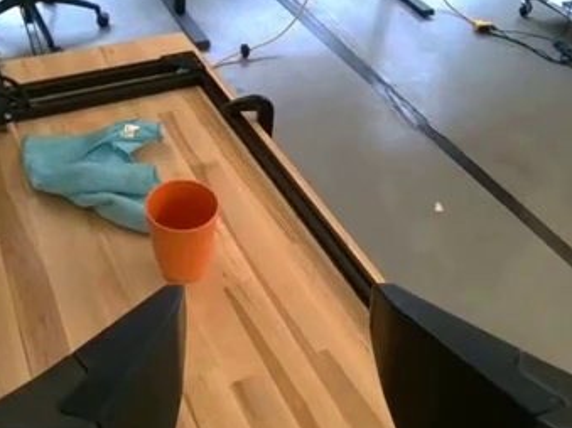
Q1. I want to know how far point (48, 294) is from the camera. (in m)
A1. 0.593m

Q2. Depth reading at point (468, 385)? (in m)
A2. 0.073m

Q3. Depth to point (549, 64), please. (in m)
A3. 3.041m

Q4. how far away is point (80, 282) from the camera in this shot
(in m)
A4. 0.610m

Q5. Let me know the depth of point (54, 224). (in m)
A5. 0.664m

